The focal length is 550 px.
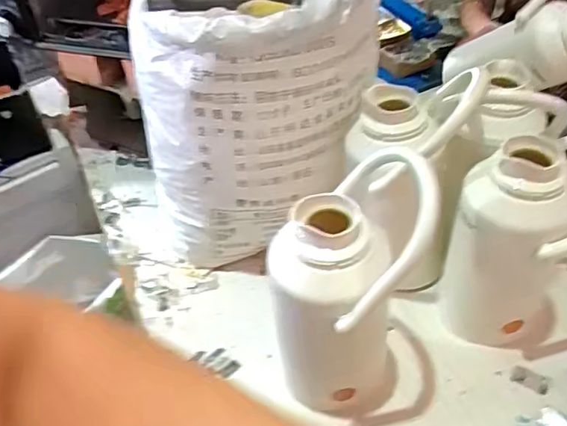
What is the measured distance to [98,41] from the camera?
1207 millimetres

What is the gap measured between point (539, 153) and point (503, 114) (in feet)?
0.458

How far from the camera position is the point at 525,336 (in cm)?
88.9

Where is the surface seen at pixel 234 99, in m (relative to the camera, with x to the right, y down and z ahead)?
(-0.069, -0.160, 0.777)

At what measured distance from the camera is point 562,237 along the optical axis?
2.342 ft

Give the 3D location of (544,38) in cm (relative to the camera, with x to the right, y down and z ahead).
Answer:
(51.3, -34.3, 105.1)

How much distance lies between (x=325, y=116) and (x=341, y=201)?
231 millimetres

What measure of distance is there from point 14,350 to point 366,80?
0.700m

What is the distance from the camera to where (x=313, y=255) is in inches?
25.35

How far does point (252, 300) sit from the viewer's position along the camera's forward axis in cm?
101.0

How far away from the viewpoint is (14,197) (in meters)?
1.351

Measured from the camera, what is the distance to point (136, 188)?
4.140ft

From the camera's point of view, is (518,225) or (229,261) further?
(229,261)

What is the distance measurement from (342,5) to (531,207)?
370 millimetres

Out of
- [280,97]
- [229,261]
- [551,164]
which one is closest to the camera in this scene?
[551,164]

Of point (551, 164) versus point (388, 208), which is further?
point (388, 208)

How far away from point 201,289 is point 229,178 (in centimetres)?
25.9

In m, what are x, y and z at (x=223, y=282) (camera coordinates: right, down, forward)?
(-0.113, 0.131, 1.045)

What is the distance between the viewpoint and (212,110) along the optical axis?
2.601ft

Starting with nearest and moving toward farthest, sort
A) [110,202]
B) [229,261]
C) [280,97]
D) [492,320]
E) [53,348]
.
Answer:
[53,348], [280,97], [492,320], [229,261], [110,202]

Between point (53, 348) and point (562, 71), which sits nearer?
point (53, 348)

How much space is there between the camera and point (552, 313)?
0.896 metres

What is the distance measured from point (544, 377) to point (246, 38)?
683mm
